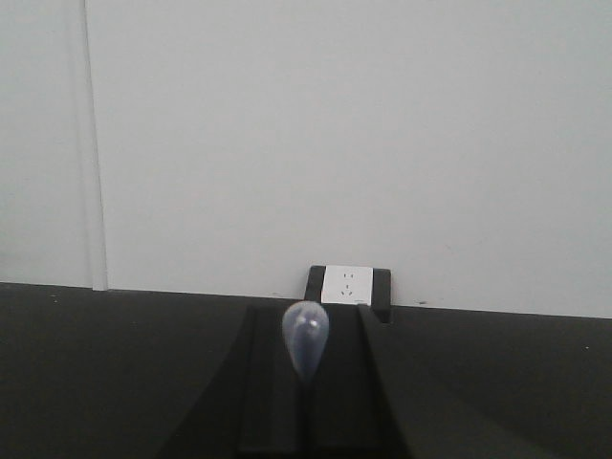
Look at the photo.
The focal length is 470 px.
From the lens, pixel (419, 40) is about 31 in away.
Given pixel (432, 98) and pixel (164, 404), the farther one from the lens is pixel (432, 98).
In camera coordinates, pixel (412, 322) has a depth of 31 in.
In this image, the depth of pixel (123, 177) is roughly 36 in.
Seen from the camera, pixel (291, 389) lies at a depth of 3 in.
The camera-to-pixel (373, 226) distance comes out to 34 in.
